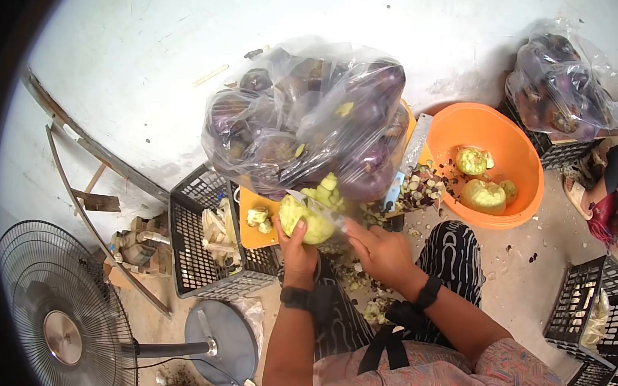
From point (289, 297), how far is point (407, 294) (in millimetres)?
191

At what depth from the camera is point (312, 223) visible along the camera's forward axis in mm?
384

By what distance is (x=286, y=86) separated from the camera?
489 mm

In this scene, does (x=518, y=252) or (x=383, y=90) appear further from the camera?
(x=518, y=252)

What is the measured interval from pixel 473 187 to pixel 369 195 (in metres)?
0.430

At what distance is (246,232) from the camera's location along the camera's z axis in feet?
2.140

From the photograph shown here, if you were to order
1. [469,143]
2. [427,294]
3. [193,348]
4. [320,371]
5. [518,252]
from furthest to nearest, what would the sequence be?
[469,143]
[193,348]
[518,252]
[320,371]
[427,294]

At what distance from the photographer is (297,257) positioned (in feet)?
1.253

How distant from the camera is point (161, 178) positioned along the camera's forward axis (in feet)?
3.185

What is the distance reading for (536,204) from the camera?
18.56 inches

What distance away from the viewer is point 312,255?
1.368ft

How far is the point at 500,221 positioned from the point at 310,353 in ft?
2.062

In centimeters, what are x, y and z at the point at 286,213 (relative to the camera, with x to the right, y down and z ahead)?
(-3.8, 3.4, 39.3)

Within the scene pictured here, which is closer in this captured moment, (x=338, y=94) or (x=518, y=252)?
(x=338, y=94)

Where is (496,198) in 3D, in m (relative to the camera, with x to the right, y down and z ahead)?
(0.620, 0.008, 0.581)

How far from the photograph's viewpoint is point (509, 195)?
62.0 centimetres

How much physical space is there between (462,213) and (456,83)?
574mm

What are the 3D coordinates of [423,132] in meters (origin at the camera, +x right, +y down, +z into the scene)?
(0.322, -0.182, 0.593)

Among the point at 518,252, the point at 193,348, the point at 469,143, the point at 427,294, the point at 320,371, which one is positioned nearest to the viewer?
the point at 427,294

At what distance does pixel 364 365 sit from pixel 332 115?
0.437 metres

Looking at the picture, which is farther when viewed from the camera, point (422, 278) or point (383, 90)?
point (383, 90)

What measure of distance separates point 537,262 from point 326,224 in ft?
2.857

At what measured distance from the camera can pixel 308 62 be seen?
1.652ft
